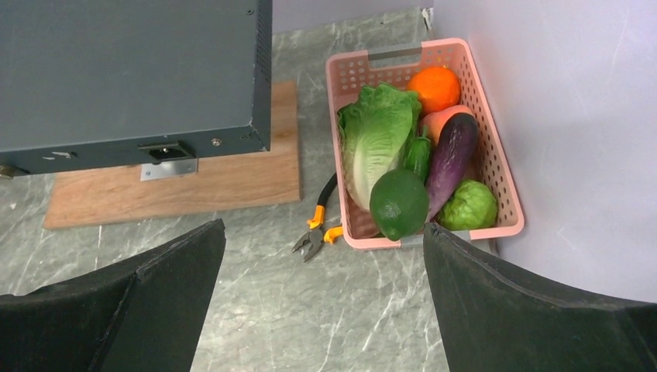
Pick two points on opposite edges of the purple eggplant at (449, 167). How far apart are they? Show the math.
Physical size ≈ 4.3 cm
Edges: (431, 160), (464, 174)
Size in the image = √((464 - 431)² + (174 - 160)²) = 36 px
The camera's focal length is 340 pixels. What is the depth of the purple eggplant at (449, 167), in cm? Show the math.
Distance from the camera = focal length · physical size / size in the image = 340 · 4.3 / 36 = 40.6 cm
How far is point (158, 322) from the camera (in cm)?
9.3
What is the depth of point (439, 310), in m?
0.12
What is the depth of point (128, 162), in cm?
25.3
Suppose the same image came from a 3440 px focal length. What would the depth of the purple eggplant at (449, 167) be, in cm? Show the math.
Distance from the camera = focal length · physical size / size in the image = 3440 · 4.3 / 36 = 410.9 cm
